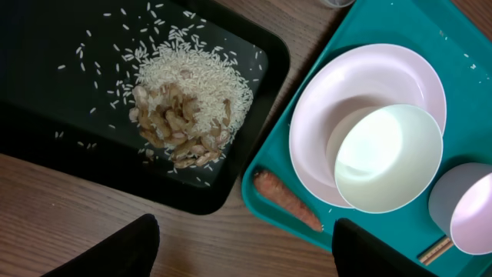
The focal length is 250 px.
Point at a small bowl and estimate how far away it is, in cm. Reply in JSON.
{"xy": [390, 152], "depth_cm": 29.5}
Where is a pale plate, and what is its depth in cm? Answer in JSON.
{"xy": [380, 75], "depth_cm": 27.0}
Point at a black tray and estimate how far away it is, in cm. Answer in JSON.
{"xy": [50, 96], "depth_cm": 23.4}
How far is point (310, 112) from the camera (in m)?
0.27
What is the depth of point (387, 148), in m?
0.29
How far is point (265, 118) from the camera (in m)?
0.24
